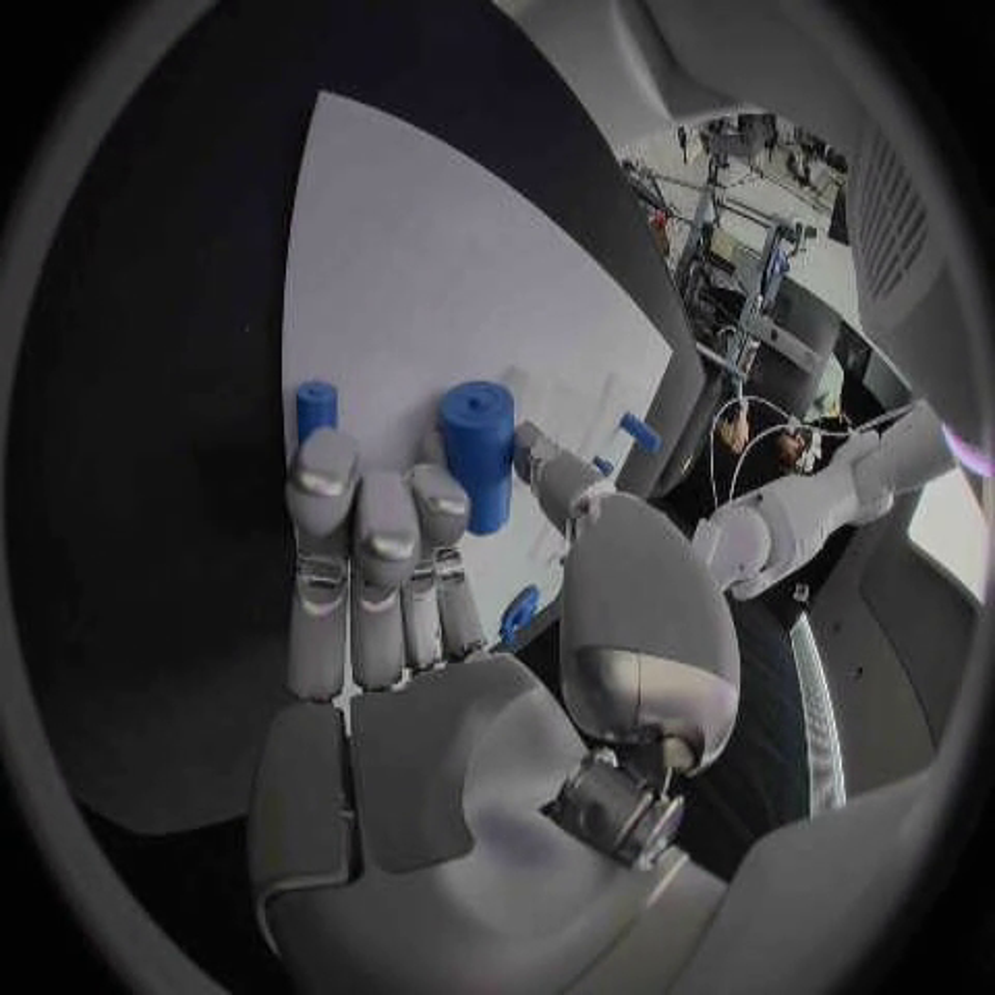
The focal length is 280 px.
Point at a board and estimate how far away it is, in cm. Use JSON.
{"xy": [457, 272], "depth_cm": 9.7}
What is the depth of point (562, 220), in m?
0.111
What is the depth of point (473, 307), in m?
0.110
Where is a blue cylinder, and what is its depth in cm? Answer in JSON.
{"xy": [484, 455], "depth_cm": 11.6}
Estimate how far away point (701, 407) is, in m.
1.069
